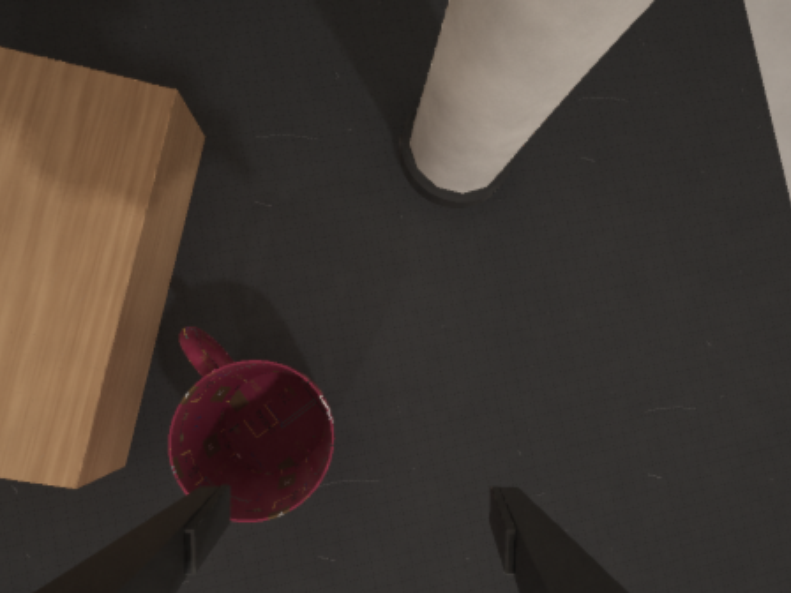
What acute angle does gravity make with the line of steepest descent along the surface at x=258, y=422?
About 90 degrees.

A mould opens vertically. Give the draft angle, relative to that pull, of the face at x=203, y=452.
About 4 degrees.

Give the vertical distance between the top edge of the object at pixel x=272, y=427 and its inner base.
About 0.10 m.

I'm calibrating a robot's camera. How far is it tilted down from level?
About 81 degrees.

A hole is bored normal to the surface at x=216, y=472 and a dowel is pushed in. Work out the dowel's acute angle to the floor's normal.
About 86 degrees.

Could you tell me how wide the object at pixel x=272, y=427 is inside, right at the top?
About 0.08 m.

